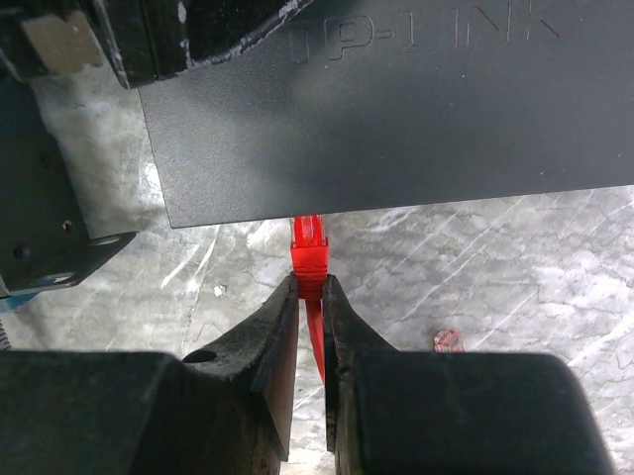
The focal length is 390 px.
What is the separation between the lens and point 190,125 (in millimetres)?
113

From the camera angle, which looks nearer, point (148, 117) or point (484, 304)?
point (148, 117)

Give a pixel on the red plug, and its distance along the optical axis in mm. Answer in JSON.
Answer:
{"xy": [309, 247], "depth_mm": 138}

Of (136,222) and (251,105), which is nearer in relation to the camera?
(251,105)

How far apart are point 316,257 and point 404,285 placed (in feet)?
0.141

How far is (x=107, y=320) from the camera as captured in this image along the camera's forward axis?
16.2cm

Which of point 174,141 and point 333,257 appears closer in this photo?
point 174,141

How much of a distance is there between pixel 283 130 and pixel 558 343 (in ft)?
0.497

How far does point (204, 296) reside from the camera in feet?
0.522

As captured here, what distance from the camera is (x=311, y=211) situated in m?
0.123

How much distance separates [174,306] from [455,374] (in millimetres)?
148

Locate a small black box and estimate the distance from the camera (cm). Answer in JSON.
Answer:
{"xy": [396, 108], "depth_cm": 11.2}

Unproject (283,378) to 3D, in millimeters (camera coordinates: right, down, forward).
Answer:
(-8, 27, 73)

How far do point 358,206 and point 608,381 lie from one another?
0.155m

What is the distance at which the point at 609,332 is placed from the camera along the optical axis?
6.71 inches

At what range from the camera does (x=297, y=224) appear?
0.452ft

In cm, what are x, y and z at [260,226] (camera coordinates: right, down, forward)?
(-2.5, -0.4, 14.9)

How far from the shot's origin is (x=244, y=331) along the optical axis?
0.090 m

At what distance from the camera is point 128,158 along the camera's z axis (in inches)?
5.48
